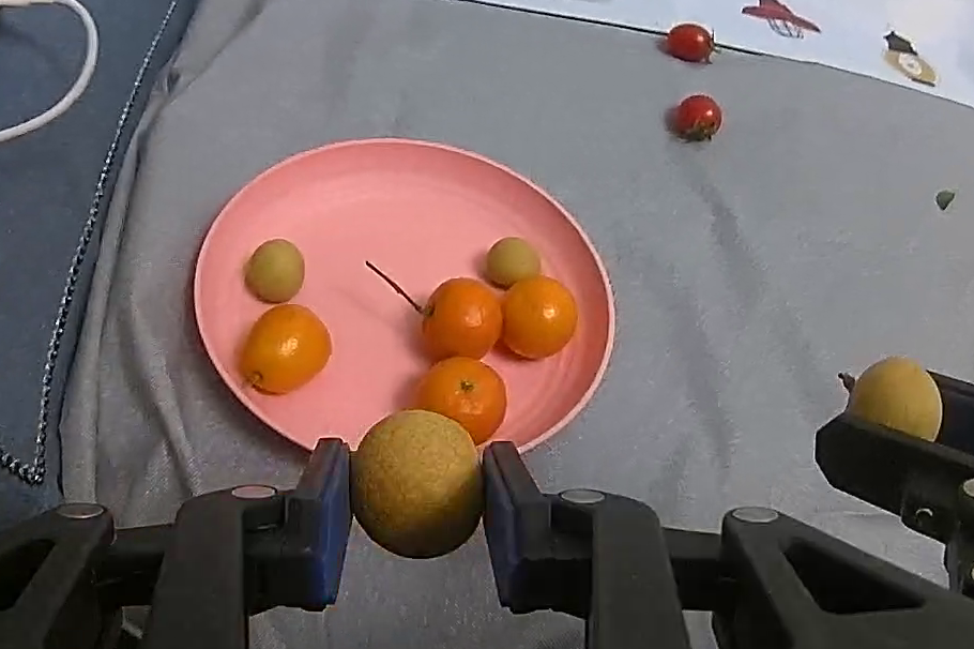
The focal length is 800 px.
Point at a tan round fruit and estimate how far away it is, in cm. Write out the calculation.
Pixel: (415, 461)
Endpoints: (416, 410), (416, 558)
Apparent span = 558 - 410 = 148 px
Physical span ≈ 2.6 cm
Distance from the camera = focal length * physical span / apparent span = 800 * 2.6 / 148 = 14.1 cm
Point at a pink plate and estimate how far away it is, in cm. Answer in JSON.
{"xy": [421, 210], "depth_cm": 42.7}
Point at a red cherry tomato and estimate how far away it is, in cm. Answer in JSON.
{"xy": [695, 118], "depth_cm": 51.0}
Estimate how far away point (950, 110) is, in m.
0.59
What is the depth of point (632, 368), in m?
0.39
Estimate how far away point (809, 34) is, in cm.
63.0
